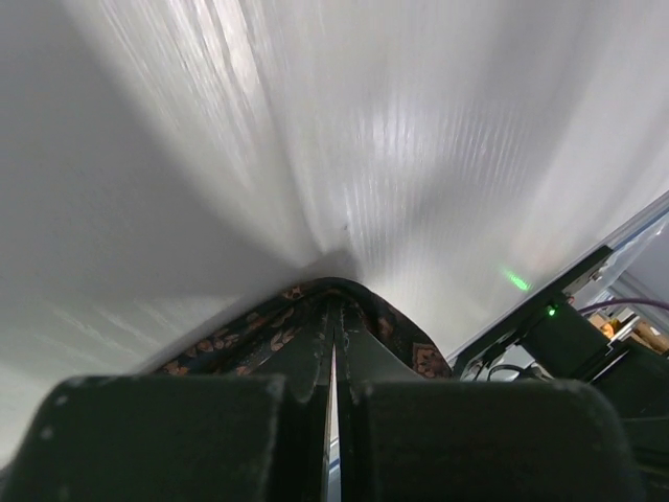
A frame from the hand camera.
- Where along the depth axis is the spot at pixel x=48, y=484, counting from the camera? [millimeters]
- Approximately 30 mm
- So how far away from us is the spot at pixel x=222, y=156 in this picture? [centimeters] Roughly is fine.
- Approximately 9 cm
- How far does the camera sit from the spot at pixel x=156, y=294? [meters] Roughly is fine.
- Approximately 0.10 m
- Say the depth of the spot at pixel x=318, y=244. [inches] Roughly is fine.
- Approximately 5 in
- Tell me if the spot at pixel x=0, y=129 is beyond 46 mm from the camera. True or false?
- True
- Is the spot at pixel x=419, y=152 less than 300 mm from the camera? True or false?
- True
